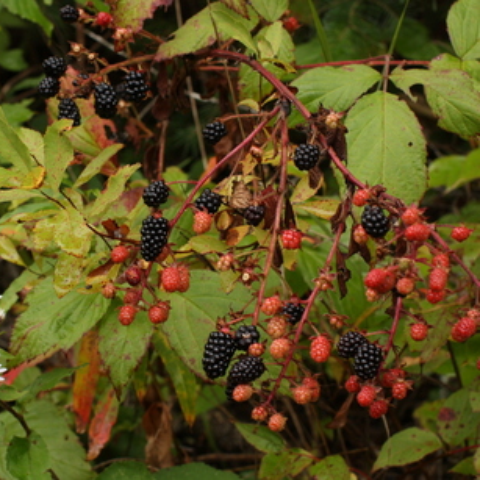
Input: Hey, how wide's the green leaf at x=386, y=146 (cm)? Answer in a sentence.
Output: To grasp the green leaf at x=386, y=146, the gripper must open about 3.6 cm.
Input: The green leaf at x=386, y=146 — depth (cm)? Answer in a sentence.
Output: The distance from the camera to the green leaf at x=386, y=146 comes out to 45.0 cm.
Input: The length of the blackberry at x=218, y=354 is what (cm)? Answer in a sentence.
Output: The real-world length of the blackberry at x=218, y=354 comes to approximately 1.8 cm.
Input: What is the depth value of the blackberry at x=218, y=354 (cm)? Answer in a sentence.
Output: The blackberry at x=218, y=354 sits 40.4 cm from the camera.
